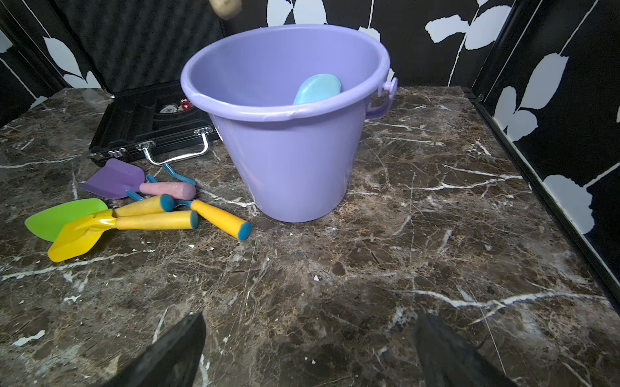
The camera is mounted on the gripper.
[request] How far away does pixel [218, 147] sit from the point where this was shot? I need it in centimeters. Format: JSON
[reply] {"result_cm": 43.6}
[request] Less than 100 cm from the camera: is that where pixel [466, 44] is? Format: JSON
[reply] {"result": true}
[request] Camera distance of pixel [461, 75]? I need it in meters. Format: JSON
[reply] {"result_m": 0.555}
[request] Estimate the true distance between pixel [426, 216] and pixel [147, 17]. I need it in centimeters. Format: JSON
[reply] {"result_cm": 65.1}
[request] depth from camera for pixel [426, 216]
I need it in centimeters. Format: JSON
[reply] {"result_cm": 31.3}
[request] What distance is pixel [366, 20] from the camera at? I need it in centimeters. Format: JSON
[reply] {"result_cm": 49.5}
